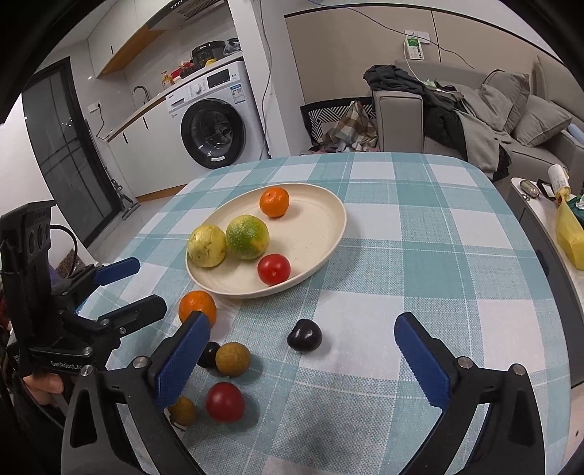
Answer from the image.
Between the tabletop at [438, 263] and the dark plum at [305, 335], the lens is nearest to the dark plum.
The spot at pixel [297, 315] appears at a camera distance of 193 millimeters.
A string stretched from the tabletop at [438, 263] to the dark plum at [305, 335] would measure 150 millimeters.
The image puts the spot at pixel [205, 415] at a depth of 134 millimeters.
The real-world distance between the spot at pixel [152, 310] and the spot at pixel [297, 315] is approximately 121 millimeters.
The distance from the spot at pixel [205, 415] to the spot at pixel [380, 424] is 135 millimeters.
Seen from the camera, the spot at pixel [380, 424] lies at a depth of 112 millimeters.
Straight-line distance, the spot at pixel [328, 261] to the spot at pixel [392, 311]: 85 millimeters.
